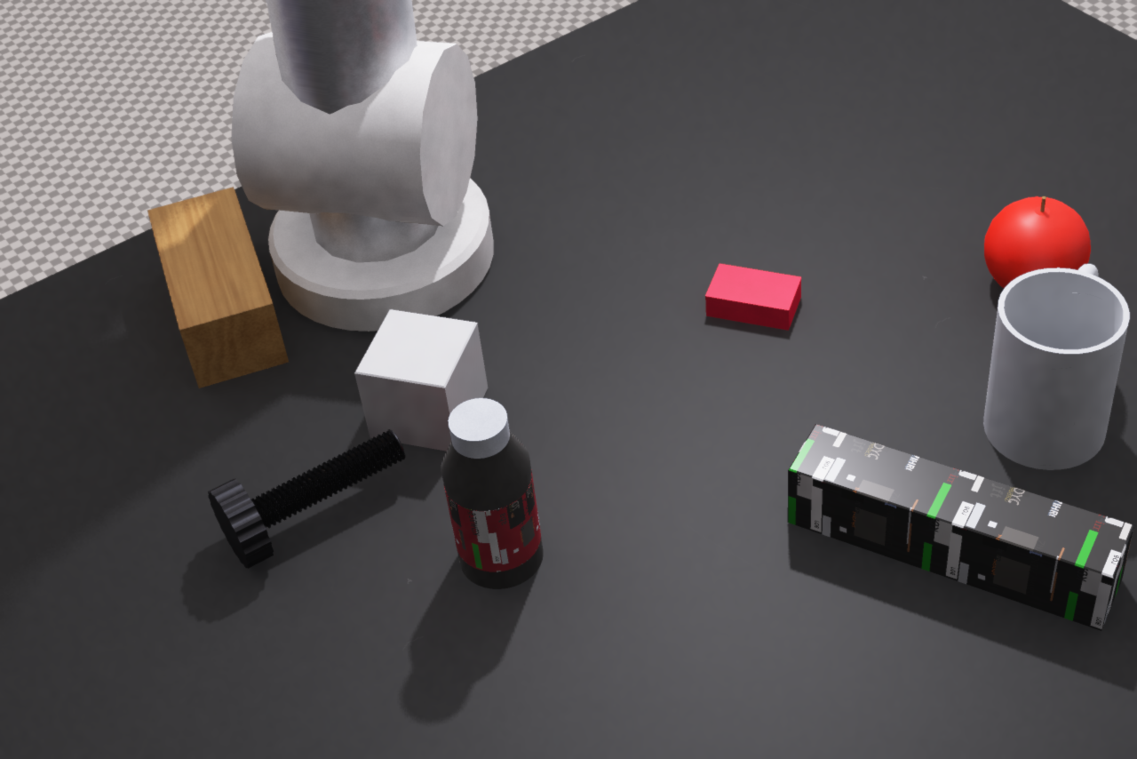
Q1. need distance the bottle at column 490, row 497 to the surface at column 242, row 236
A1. 30.6 cm

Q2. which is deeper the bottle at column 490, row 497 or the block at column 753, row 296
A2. the block

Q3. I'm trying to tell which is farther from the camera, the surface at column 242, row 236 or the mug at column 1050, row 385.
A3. the surface at column 242, row 236

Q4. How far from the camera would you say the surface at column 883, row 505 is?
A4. 88.5 cm

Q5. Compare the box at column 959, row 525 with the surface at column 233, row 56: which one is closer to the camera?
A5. the box at column 959, row 525

